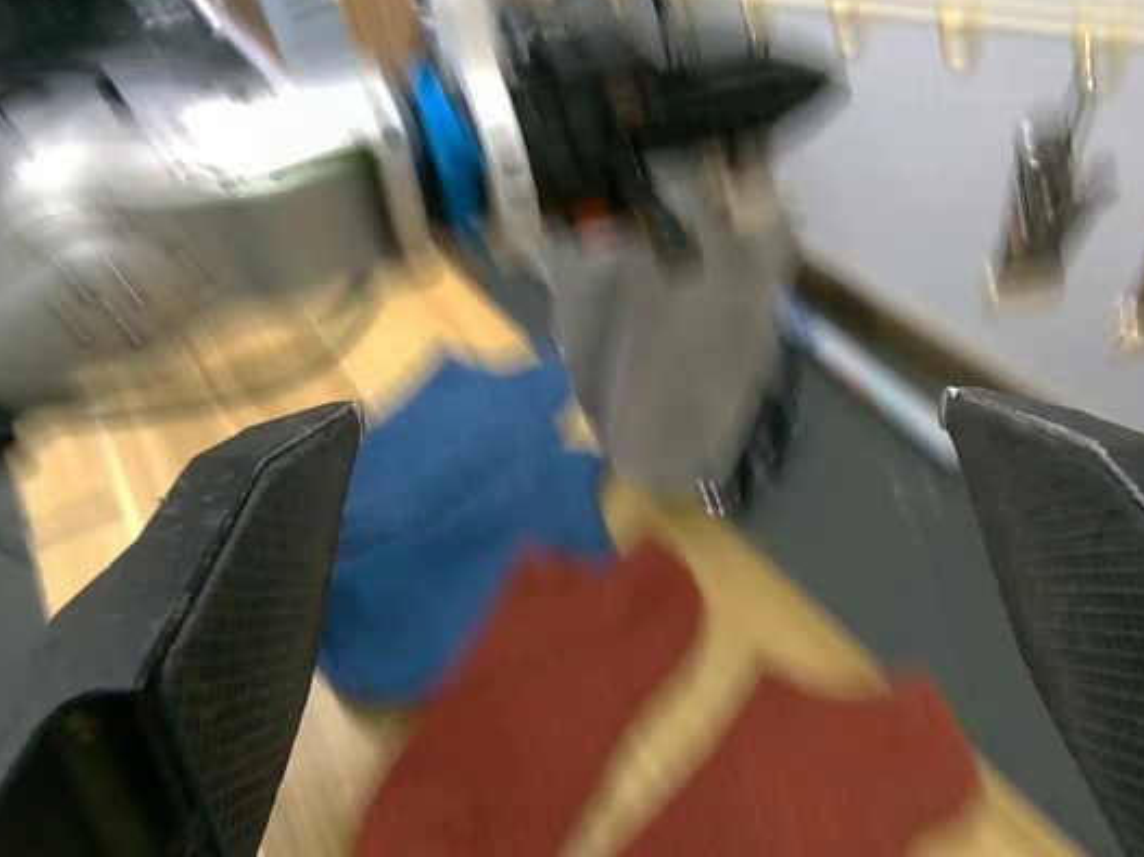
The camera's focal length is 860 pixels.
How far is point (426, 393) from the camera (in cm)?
51.3
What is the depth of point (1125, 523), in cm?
7.1
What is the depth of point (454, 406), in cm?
50.0
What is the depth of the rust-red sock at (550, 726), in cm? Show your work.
Actual size ≈ 7.4 cm
Opposite edges: (461, 669), (607, 763)
Size in the image = √((607 - 461)² + (763 - 669)²) = 174 px
Distance = focal length · actual size / size in the image = 860 · 7.4 / 174 = 36.6 cm
